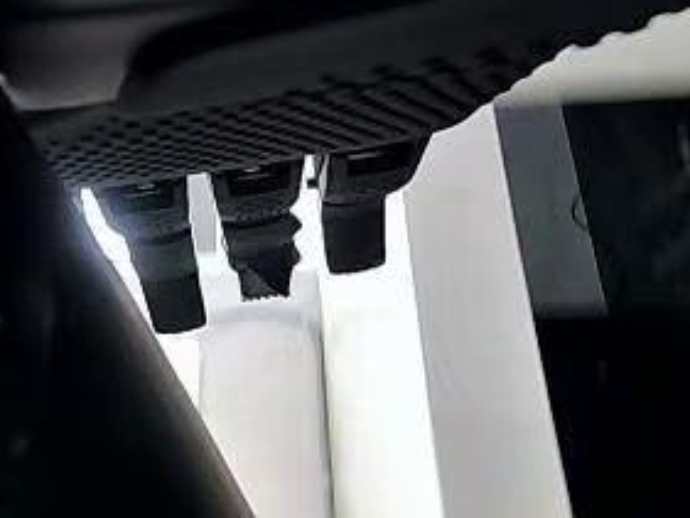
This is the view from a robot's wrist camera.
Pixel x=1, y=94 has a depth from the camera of 2.4 inches.
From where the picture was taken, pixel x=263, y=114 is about 3.5 inches away.
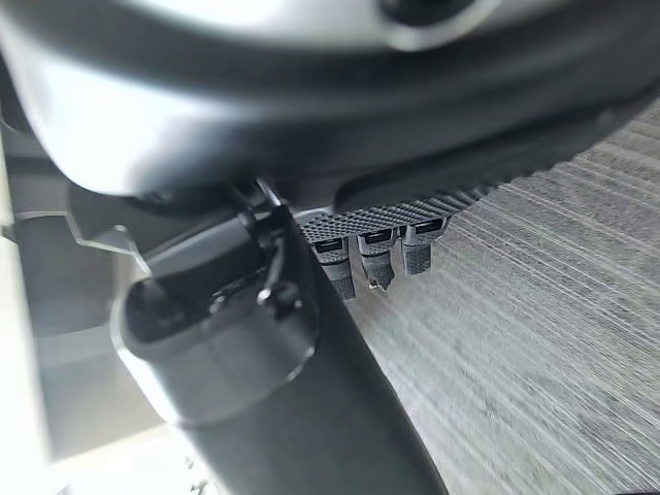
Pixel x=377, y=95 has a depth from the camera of 2.0 inches.
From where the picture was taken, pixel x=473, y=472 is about 26.6 inches away.
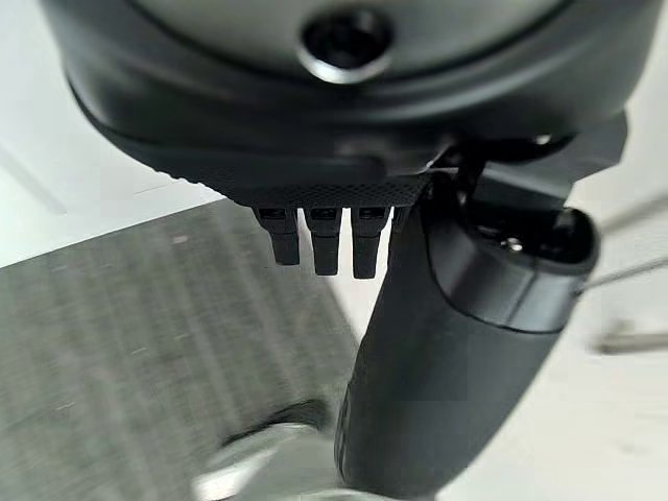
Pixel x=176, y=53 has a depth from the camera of 1.6 inches.
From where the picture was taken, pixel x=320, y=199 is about 3.4 inches away.
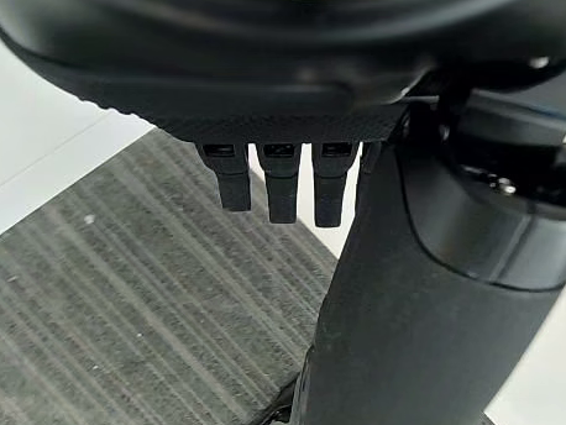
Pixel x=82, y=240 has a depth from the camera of 20.7 inches.
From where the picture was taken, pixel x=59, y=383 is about 19.1 inches away.
